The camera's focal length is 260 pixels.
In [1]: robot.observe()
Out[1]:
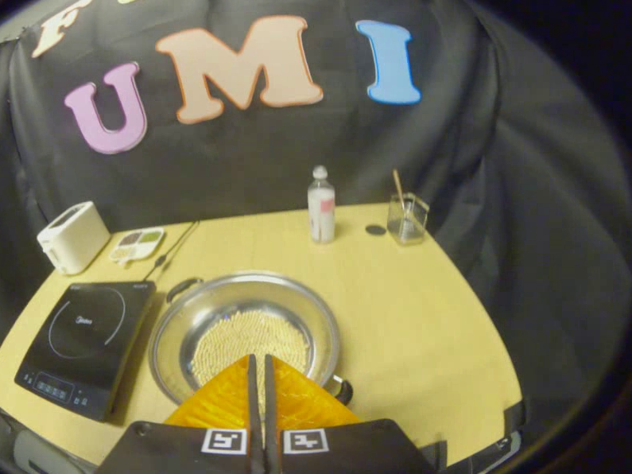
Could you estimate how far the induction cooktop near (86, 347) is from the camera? 25.7 cm
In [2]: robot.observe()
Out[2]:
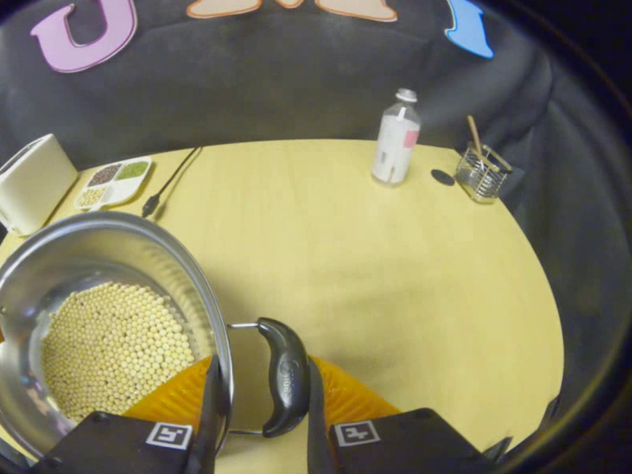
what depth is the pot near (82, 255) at 16.3 cm
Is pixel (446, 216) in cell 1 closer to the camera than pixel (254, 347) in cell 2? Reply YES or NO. NO
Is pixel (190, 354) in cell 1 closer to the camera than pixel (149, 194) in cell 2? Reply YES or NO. YES
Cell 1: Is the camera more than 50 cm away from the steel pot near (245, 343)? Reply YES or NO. NO
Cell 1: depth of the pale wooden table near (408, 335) 39.3 cm
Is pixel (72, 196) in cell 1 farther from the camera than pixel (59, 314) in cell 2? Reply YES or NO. YES
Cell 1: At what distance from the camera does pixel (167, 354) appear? 28.7 cm
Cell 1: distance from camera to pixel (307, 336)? 38.0 cm
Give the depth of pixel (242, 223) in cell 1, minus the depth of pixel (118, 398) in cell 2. 60.4 cm
